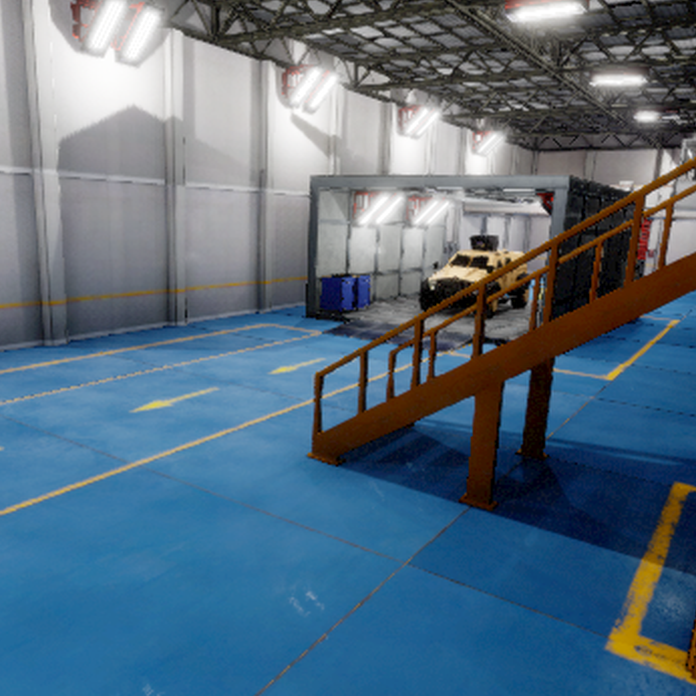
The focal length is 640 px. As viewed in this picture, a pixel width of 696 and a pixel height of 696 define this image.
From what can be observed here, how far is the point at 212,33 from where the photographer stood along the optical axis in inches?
738

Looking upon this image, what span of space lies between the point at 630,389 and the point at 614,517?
6.92 m

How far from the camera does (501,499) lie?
797 cm

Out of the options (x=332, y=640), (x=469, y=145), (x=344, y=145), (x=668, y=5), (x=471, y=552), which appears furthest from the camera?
(x=469, y=145)

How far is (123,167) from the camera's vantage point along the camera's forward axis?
1676 centimetres

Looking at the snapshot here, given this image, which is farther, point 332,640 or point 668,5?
point 668,5

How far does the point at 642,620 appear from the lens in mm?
5644

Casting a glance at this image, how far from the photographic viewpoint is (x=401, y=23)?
66.1 feet

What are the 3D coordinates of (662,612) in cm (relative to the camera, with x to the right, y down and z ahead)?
(280, 237, 578)

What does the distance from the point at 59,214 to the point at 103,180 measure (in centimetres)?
173

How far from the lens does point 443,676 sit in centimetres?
478

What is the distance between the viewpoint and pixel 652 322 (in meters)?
23.8

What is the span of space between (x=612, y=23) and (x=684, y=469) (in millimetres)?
15662

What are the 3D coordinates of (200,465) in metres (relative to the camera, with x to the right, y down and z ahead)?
(-2.00, 1.59, 8.53)

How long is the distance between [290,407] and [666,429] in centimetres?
647

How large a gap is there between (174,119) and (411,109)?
13984 mm

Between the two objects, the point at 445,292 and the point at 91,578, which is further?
the point at 445,292

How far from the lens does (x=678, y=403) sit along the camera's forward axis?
12.9 meters

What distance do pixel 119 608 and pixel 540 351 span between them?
4.93m

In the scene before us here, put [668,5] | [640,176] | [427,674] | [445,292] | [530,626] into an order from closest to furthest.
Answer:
[427,674], [530,626], [668,5], [445,292], [640,176]

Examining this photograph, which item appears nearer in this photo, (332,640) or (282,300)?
(332,640)

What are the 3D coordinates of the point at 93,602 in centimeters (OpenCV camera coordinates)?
(-221, 221, 542)

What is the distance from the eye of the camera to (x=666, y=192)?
29.8 meters
